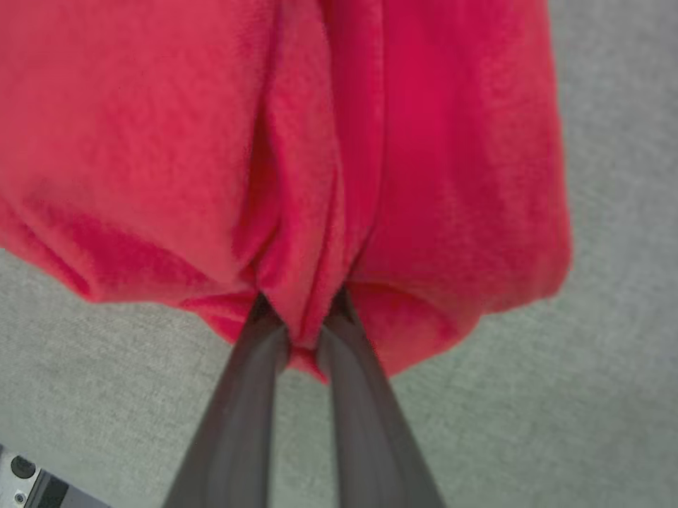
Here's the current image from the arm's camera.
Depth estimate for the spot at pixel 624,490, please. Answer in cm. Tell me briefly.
Depth: 12.8 cm.

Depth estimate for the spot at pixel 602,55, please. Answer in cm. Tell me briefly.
Depth: 11.3 cm.

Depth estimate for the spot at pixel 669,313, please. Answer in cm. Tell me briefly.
Depth: 12.3 cm.

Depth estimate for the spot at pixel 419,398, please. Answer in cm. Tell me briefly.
Depth: 11.9 cm.

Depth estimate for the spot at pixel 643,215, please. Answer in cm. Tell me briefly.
Depth: 12.1 cm.

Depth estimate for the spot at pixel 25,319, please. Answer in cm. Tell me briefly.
Depth: 10.9 cm.

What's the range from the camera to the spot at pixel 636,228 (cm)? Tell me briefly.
Somewhere near 12.1 cm.

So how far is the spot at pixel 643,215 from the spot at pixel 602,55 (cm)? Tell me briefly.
Somewhere around 5.3 cm.

